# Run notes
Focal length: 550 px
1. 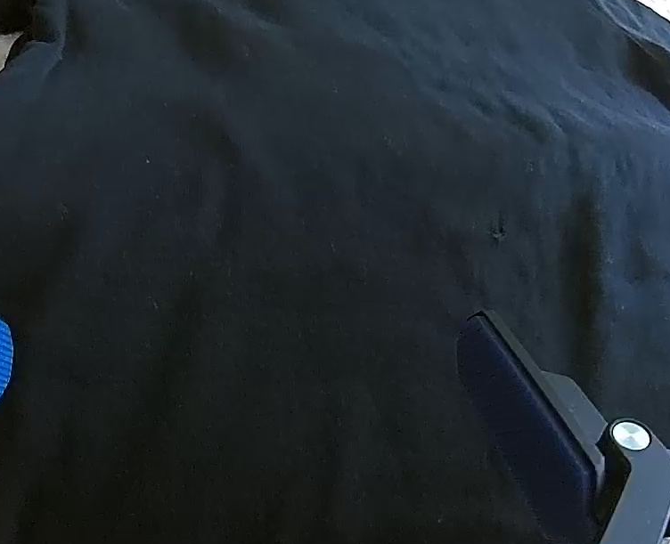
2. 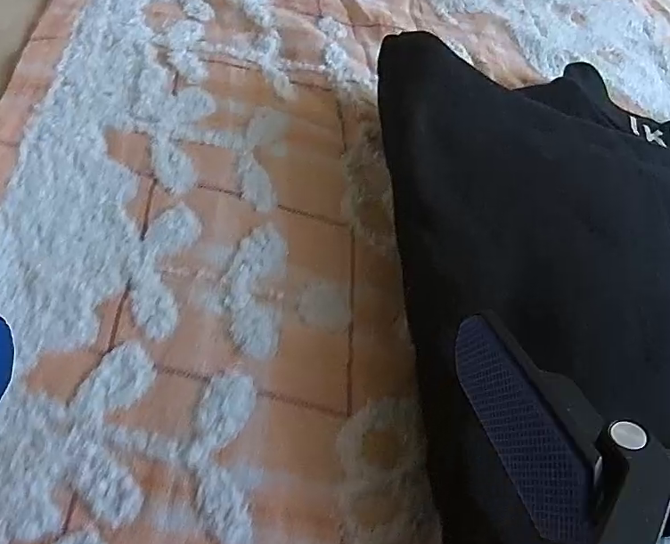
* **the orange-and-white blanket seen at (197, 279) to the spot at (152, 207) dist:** 3.4 centimeters.
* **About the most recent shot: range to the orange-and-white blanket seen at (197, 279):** 18.6 centimeters.
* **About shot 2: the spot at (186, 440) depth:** 15.6 centimeters.
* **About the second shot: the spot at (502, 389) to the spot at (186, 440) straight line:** 9.7 centimeters.
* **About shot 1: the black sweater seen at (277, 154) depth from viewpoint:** 17.4 centimeters.
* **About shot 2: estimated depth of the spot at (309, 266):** 20.2 centimeters.
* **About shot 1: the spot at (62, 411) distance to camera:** 13.3 centimeters.
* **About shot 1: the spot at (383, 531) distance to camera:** 15.1 centimeters.
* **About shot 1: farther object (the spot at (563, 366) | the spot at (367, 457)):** The spot at (563, 366).
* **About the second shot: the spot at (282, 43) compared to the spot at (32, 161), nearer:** The spot at (32, 161).
